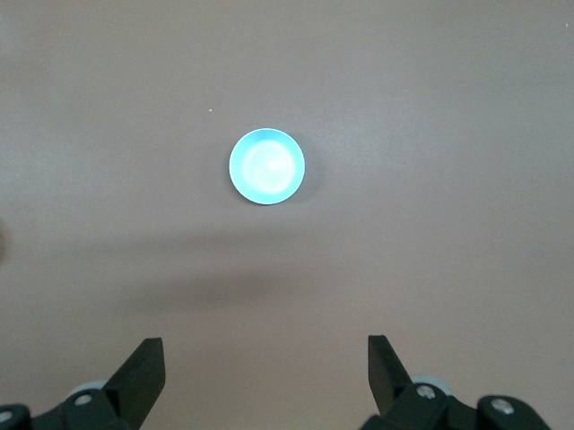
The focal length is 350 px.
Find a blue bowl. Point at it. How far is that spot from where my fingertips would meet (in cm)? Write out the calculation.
Where the fingertips would meet: at (266, 342), depth ≈ 16.4 cm
Blue bowl: at (266, 166), depth ≈ 58.5 cm
Ahead = object depth − fingertip depth = 58.5 − 16.4 = 42.1 cm
Right of the fingertips ≈ -2.7 cm
Down from the fingertips ≈ -14.4 cm
Distance = √(ahead² + right² + down²) = √(42.1² + (-2.7)² + (-14.4)²) = 44.6 cm
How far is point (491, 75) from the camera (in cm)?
57.2
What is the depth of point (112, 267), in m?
0.61
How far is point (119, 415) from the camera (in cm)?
11.3
